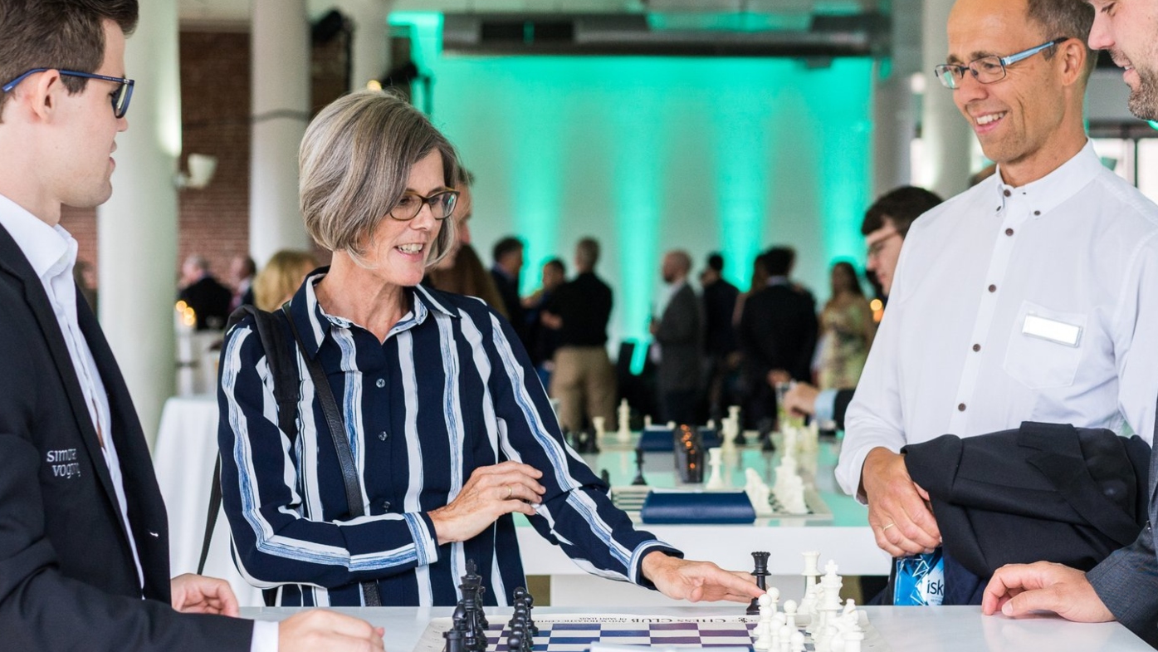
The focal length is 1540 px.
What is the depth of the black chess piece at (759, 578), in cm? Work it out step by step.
Endpoints: (761, 550), (755, 614)
Physical size ≈ 8.9 cm
Size in pixels = √((761 − 755)² + (614 − 550)²) = 64 px
Distance = focal length × physical size ÷ size in pixels = 1540 × 8.9 ÷ 64 = 214.2 cm
